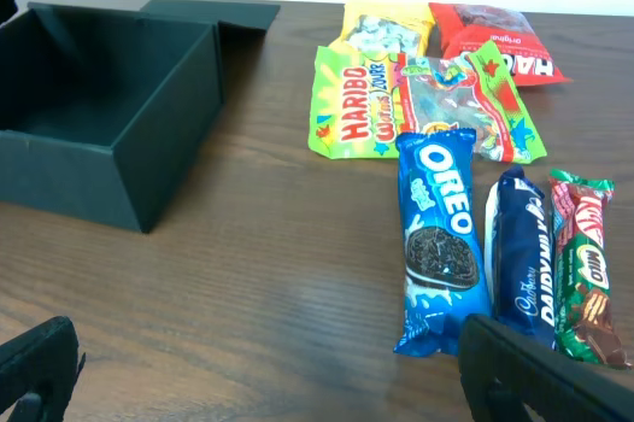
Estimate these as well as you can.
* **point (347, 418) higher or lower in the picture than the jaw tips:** lower
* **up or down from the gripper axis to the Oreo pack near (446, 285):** down
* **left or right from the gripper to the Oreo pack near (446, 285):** right
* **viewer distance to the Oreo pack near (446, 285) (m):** 0.199
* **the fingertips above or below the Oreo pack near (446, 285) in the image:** below
